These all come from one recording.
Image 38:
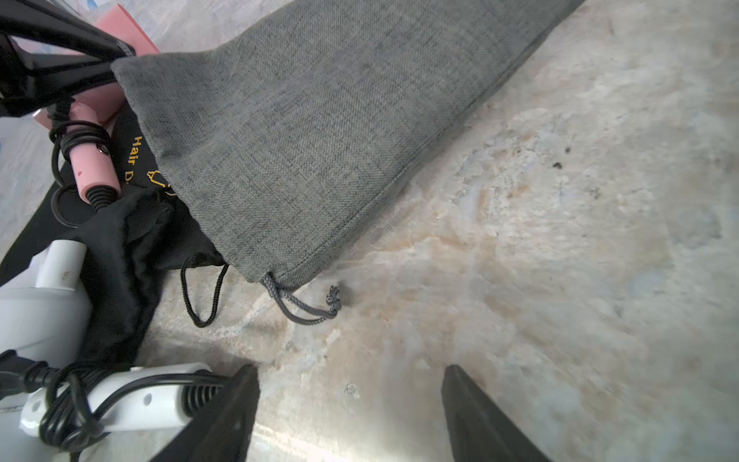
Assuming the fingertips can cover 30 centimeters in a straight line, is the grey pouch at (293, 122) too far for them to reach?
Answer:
Nope
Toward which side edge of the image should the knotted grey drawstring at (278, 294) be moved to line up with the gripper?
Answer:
Right
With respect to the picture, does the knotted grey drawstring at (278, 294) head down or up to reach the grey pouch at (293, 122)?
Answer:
Up
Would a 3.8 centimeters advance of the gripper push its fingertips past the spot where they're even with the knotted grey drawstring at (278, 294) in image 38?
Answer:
Nope
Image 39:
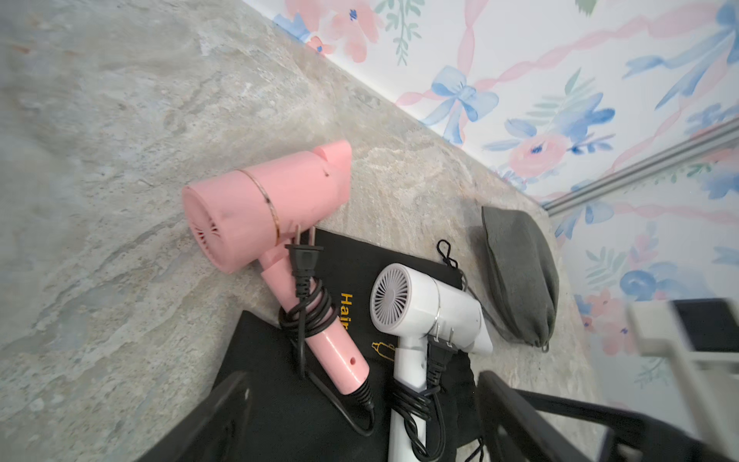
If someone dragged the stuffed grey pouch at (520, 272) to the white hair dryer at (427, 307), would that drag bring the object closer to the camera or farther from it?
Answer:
Closer
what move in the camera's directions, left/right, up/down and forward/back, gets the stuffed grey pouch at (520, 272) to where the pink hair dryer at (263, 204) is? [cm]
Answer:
32.5 centimeters to the left / 7.7 centimeters up / 22.7 centimeters back
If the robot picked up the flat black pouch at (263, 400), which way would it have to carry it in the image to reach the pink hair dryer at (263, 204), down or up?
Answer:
Up
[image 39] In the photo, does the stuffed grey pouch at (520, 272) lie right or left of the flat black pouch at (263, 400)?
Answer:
Right
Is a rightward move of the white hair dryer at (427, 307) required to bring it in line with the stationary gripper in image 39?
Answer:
Nope
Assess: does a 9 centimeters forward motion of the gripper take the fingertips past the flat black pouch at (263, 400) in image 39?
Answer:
Yep
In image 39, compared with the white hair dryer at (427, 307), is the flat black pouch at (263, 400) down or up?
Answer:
Down
